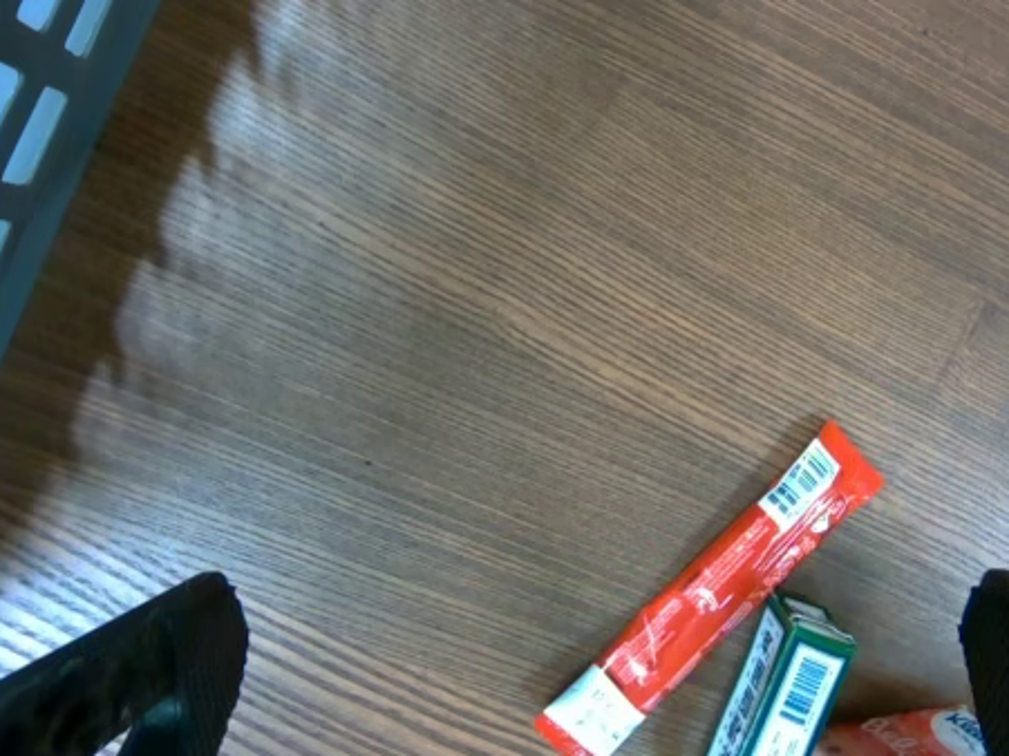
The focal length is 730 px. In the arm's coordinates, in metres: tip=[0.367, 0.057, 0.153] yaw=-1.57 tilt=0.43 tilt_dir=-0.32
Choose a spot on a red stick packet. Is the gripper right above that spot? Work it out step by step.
Red stick packet: pixel (589, 721)
Going straight down, the gripper lands at: (538, 425)
Offset right in the picture ≈ 0.019 m
Offset up in the picture ≈ -0.106 m
Picture right, in the arm's axes = (cos(yaw), sin(yaw)) = (cos(-1.57), sin(-1.57)) = (0.001, -1.000)
Picture up, in the arm's axes = (-sin(yaw), cos(yaw)) = (1.000, 0.001)
Move = offset right * picture right + offset up * picture up = 0.019 * (0.001, -1.000) + (-0.106) * (1.000, 0.001) = (-0.106, -0.019) m
Goal = tip + move = (0.367, 0.057) + (-0.106, -0.019) = (0.261, 0.038) m
Length of the move = sqrt((-0.106)^2 + (-0.019)^2) = 0.108 m
Lined up (within 0.02 m)? 0.108 >= 0.02, so no
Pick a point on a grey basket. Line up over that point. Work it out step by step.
Grey basket: pixel (16, 21)
Going straight down, the gripper lands at: (538, 425)
Offset right in the picture ≈ -0.119 m
Offset up in the picture ≈ 0.102 m
Picture right, in the arm's axes = (cos(yaw), sin(yaw)) = (cos(-1.57), sin(-1.57)) = (0.001, -1.000)
Picture up, in the arm's axes = (-sin(yaw), cos(yaw)) = (1.000, 0.001)
Move = offset right * picture right + offset up * picture up = -0.119 * (0.001, -1.000) + 0.102 * (1.000, 0.001) = (0.102, 0.119) m
Goal = tip + move = (0.367, 0.057) + (0.102, 0.119) = (0.469, 0.176) m
Length of the move = sqrt(0.102^2 + 0.119^2) = 0.157 m
Already lined up (within 0.02 m)? 0.157 >= 0.02, so no
